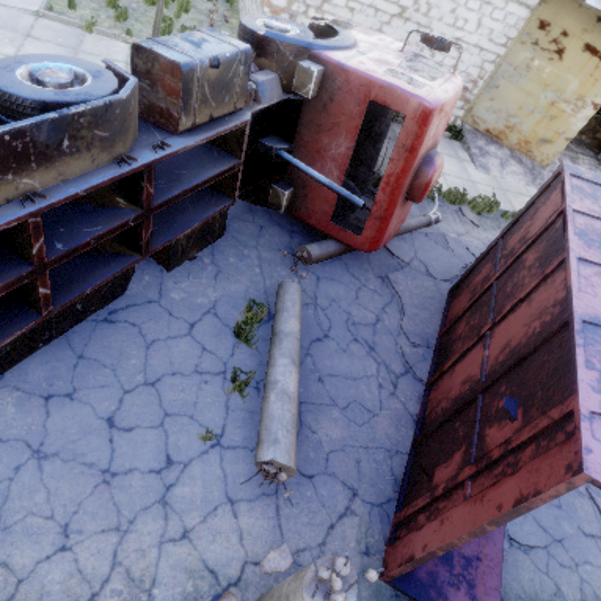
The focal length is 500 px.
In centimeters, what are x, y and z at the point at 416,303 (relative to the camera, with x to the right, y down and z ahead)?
(208, 3, 912)

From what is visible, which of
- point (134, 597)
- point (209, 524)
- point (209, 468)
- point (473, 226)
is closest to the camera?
point (134, 597)

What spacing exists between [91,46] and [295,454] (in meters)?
9.87

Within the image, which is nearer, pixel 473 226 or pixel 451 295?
pixel 451 295

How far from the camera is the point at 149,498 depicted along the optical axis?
5478 mm

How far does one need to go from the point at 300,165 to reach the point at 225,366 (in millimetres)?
3182

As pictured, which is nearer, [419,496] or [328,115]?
[419,496]

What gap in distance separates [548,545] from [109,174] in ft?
23.9

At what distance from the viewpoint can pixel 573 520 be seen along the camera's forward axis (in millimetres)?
7382

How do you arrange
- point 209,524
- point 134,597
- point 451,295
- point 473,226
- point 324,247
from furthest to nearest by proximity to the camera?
point 473,226, point 451,295, point 324,247, point 209,524, point 134,597

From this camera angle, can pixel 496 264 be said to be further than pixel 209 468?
Yes

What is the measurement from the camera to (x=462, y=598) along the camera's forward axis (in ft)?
19.6

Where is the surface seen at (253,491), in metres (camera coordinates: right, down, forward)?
(-0.55, 2.20, 5.95)

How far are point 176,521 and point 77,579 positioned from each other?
103cm

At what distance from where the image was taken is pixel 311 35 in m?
8.11

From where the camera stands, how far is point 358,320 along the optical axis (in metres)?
8.37

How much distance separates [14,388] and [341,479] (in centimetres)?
402

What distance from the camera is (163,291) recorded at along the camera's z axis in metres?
7.26

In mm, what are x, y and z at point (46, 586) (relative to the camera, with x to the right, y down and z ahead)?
(-2329, 2596, 4684)

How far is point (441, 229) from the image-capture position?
11173mm

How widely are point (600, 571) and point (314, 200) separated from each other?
676 cm

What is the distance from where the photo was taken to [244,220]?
8.90m

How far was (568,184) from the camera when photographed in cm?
703
